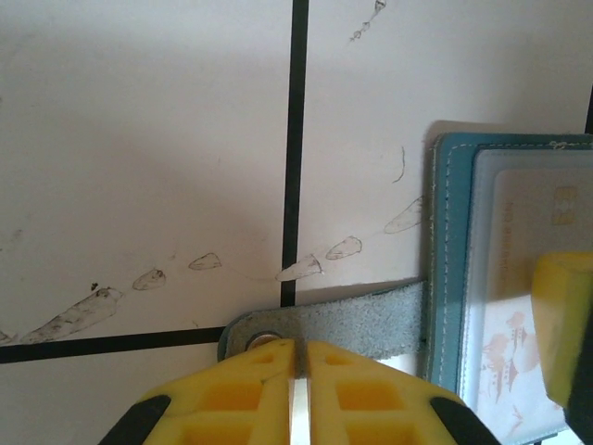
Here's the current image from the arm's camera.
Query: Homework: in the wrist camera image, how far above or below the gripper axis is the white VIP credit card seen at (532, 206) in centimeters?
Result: The white VIP credit card seen at (532, 206) is 3.0 cm up.
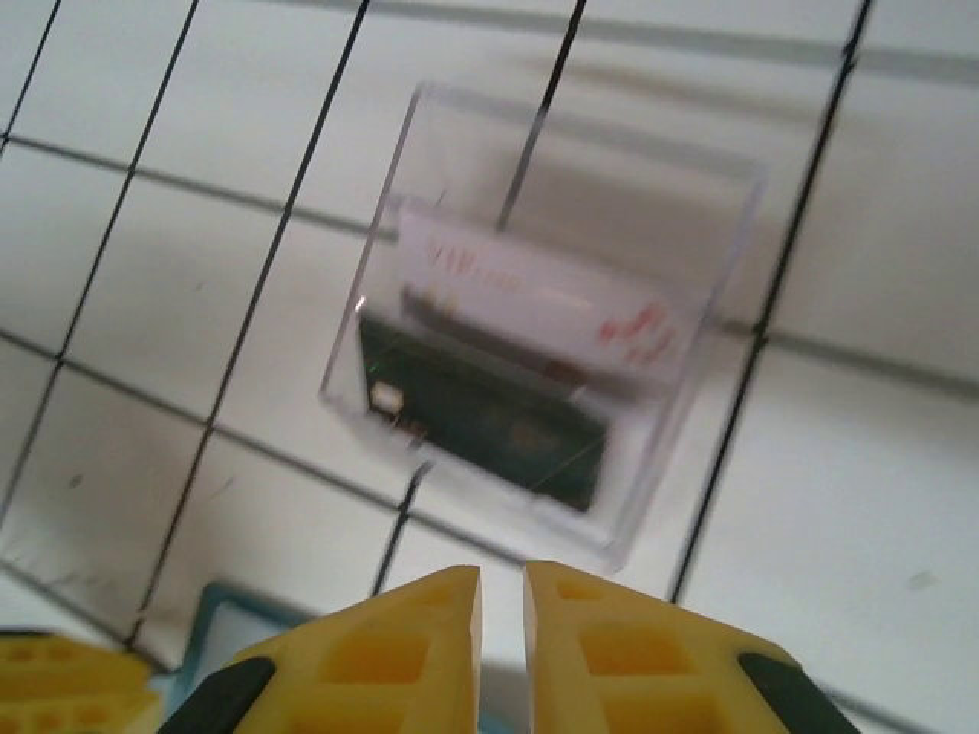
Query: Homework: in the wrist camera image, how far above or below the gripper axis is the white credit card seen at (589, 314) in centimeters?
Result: The white credit card seen at (589, 314) is 1.2 cm up.
